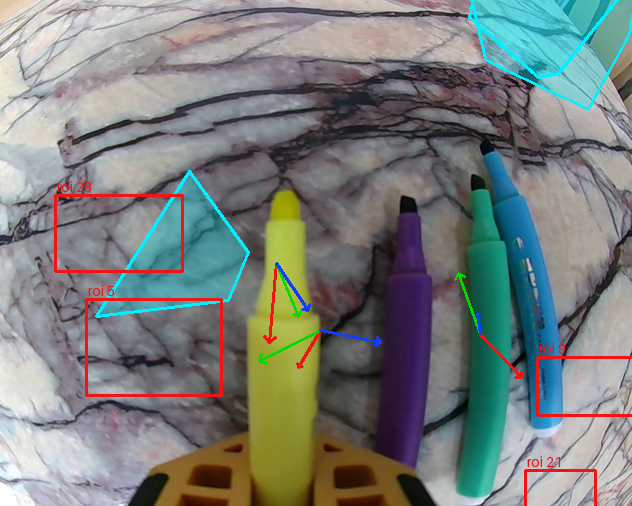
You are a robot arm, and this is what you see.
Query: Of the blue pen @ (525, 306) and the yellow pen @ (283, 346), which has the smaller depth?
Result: the yellow pen
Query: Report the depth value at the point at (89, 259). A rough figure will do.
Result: approx. 10 centimetres
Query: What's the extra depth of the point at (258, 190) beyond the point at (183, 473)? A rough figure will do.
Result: approx. 5 centimetres
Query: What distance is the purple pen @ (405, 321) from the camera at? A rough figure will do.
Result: approx. 9 centimetres
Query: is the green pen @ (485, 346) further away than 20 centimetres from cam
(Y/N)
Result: N
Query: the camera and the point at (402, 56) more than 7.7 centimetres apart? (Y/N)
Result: Y
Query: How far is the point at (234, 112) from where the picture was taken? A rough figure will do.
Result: approx. 11 centimetres
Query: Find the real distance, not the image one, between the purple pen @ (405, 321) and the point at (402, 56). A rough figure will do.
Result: approx. 11 centimetres
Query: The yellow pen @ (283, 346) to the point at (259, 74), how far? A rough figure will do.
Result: approx. 11 centimetres
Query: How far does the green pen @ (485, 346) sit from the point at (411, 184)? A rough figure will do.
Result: approx. 6 centimetres
